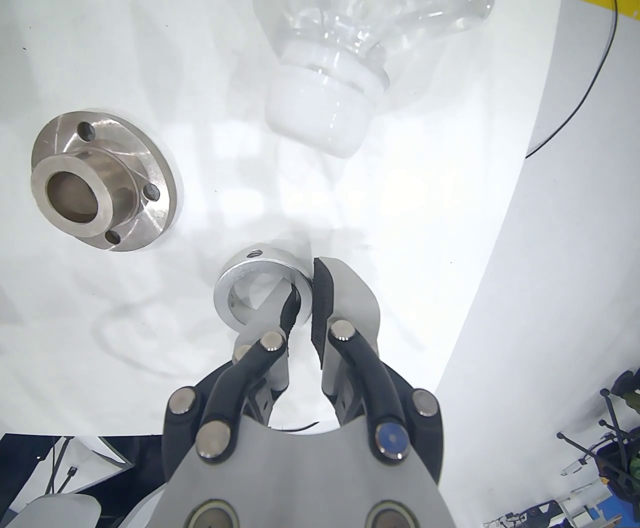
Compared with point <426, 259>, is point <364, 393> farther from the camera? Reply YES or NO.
NO
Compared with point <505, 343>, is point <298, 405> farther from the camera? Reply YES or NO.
NO
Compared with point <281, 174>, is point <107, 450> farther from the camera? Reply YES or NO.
YES
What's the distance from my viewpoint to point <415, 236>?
130 millimetres
